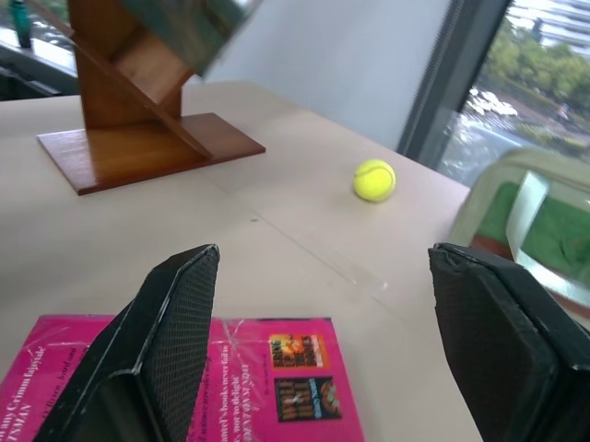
Is the spot at pixel (193,360) more remote from the camera than the spot at pixel (188,153)? Answer: No
Of the spot at pixel (289,256) and the spot at pixel (324,219), which sits deeper in the scene? Answer in a sentence. Answer: That would be the spot at pixel (324,219).
By how much does the camera's distance to the spot at pixel (329,307) exceed its distance to the spot at pixel (144,393)? Tell me briefly. Answer: Around 0.303 m, I think.
Give me the range from the camera to the spot at pixel (230,236). Tell me briefly. Answer: Close to 0.424 m.
Report the point-to-point distance between the spot at pixel (188,153) and the spot at pixel (230,236). Tell me briefly. Answer: Straight line: 0.189 m.
